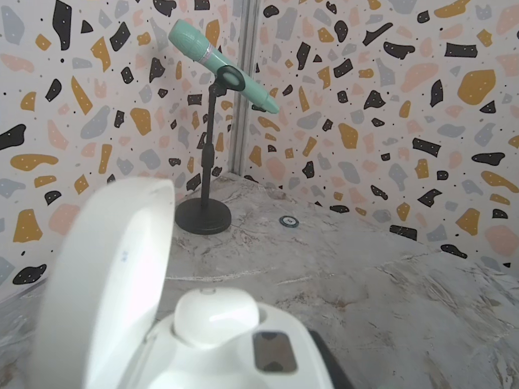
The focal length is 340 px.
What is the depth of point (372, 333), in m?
0.474
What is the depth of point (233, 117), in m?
0.909
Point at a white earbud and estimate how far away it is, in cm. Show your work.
Position in the image: (214, 314)
Opposite edges: (173, 321), (258, 314)
Apparent size = sqrt((258 - 173)**2 + (321 - 314)**2) = 85 px
Real size ~ 2.1 cm
Distance = focal length * real size / apparent size = 340 * 2.1 / 85 = 8.4 cm
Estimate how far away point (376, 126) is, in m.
0.758
